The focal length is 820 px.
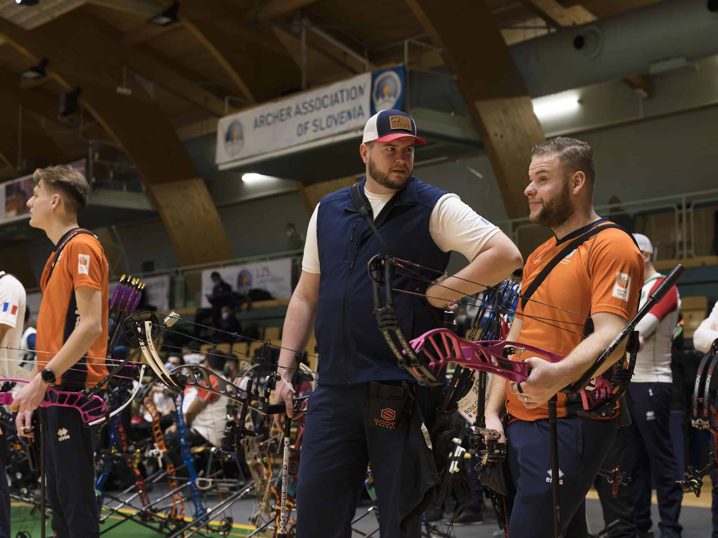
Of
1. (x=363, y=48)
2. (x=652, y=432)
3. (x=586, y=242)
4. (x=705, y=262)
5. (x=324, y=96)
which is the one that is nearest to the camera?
(x=586, y=242)

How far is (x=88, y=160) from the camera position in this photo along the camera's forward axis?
20.4 meters

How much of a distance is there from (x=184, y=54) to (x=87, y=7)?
2200mm

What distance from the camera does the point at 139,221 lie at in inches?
903

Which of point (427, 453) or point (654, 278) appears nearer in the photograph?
point (427, 453)

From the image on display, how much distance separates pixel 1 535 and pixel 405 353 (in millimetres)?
2846

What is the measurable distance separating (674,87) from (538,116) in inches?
96.2

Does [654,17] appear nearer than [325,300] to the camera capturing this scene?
No

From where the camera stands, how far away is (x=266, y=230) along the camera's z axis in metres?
20.0

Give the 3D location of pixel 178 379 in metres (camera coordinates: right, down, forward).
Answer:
(-0.64, 0.39, 2.91)

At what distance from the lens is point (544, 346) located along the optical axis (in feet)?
7.79

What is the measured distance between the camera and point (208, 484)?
549 cm

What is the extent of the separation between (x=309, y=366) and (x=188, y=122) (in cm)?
1679

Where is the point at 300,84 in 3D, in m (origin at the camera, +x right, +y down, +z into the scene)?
(-1.16, -3.70, 16.42)

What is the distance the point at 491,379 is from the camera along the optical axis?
2.84 meters

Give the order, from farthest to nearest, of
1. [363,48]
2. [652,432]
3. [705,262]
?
1. [363,48]
2. [705,262]
3. [652,432]

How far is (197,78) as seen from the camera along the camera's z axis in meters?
18.0

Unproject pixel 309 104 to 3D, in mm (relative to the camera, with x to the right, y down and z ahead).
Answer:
(-775, -2598, 12924)

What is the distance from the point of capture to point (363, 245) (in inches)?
104

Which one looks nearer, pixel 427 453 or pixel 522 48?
pixel 427 453

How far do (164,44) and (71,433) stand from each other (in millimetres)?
14661

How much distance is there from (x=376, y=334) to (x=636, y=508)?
2.99 meters

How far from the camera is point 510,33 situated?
14.3 m
